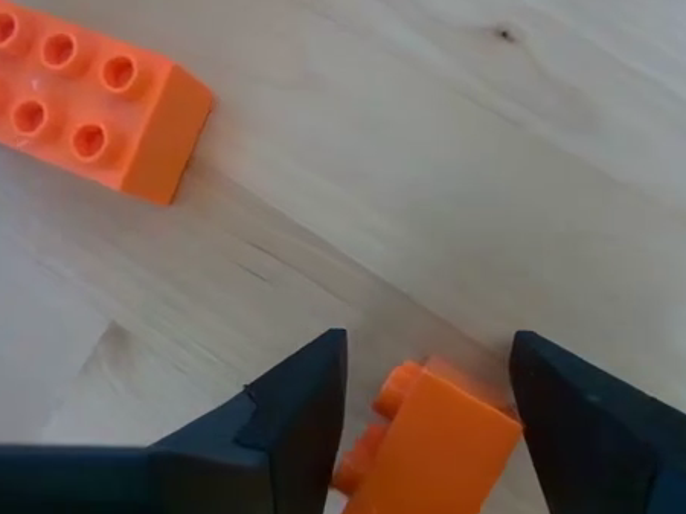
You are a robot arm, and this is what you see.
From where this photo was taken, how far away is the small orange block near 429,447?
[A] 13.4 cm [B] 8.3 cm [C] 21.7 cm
B
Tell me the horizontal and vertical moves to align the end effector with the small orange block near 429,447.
Left by 0.3 cm, down by 0.1 cm.
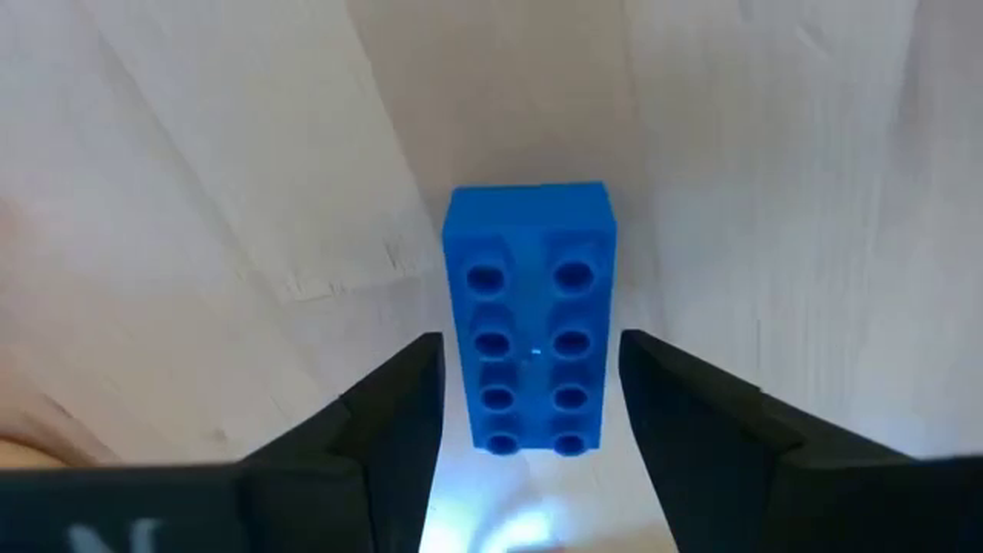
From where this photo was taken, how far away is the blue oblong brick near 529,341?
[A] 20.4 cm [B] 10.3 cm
B
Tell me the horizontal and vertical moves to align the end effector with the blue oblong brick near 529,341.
Left by 0.2 cm, up by 0.7 cm.
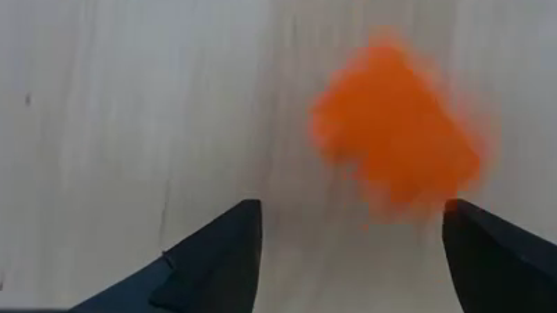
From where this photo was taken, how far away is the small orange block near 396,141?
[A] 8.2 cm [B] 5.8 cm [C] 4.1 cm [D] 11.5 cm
D
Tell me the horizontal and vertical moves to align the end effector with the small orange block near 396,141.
Right by 1.3 cm, up by 1.7 cm.
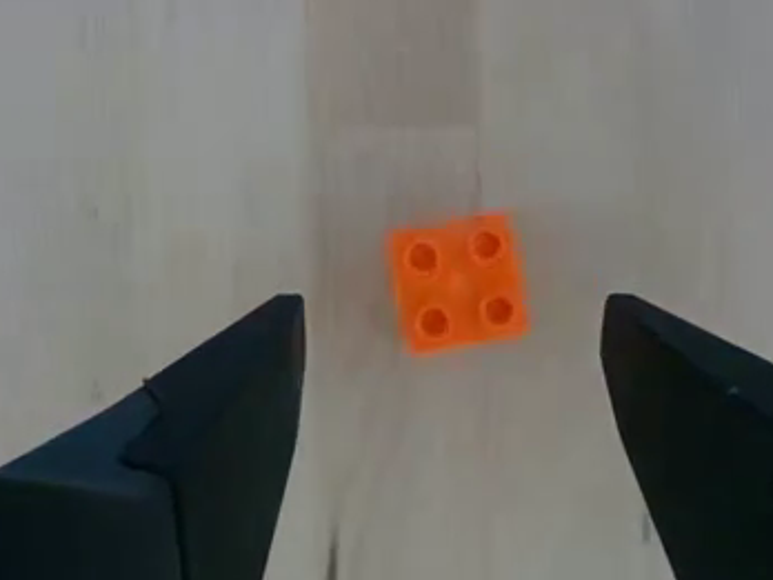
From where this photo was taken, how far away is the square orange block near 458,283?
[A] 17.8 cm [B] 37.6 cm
A
